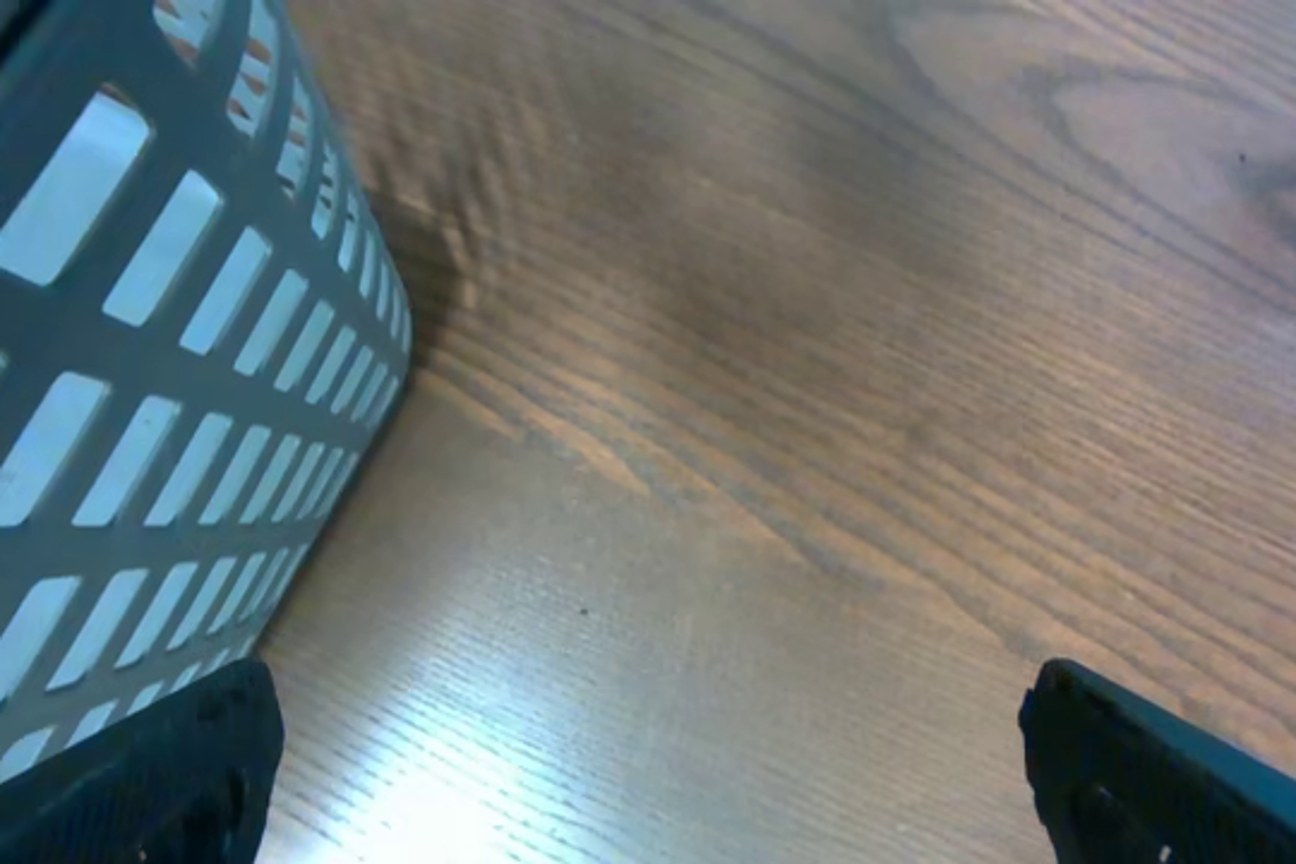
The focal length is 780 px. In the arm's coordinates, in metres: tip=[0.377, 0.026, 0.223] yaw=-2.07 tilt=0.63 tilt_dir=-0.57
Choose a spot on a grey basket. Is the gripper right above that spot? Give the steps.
Grey basket: at (140, 313)
Going straight down, the gripper lands at: (609, 610)
Offset right in the image ≈ -0.080 m
Offset up in the image ≈ 0.057 m
Image right, in the arm's axes = (cos(yaw), sin(yaw)) = (cos(-2.07), sin(-2.07)) = (-0.479, -0.878)
Image up, in the arm's axes = (-sin(yaw), cos(yaw)) = (0.878, -0.479)
Move = offset right × image right + offset up × image up = -0.080 × (-0.479, -0.878) + 0.057 × (0.878, -0.479) = (0.088, 0.043) m
New position = tip + move = (0.377, 0.026) + (0.088, 0.043) = (0.465, 0.069) m
Length of the move = √(0.088² + 0.043²) = 0.098 m
Lined up (within 0.02 m)? 0.098 ≥ 0.02, so no
